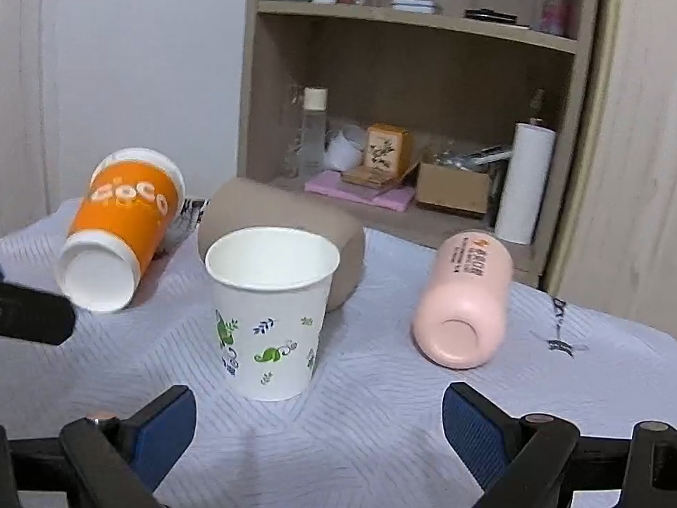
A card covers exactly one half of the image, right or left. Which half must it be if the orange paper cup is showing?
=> right
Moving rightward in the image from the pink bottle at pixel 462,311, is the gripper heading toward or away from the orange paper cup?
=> away from
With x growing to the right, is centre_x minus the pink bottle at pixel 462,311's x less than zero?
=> yes
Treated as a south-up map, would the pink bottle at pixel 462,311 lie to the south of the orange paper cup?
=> no
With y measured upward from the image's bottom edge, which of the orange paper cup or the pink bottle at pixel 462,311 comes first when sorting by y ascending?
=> the pink bottle
